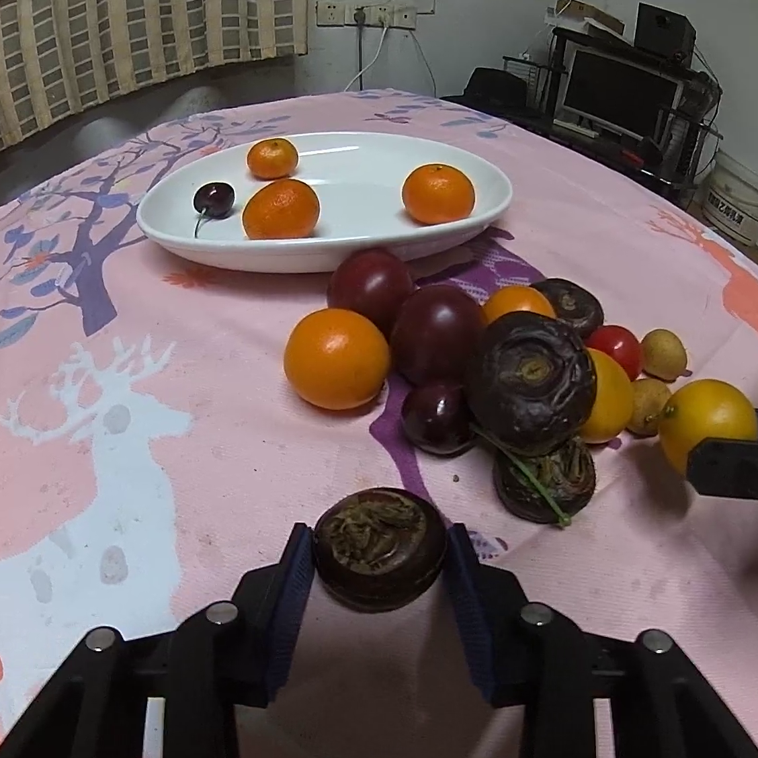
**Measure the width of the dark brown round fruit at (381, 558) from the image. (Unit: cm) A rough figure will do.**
4cm

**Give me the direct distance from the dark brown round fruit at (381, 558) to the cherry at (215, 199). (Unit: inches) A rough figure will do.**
10in

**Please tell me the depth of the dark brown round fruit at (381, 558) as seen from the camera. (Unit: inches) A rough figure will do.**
4in

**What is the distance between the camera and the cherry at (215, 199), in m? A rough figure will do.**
0.23m

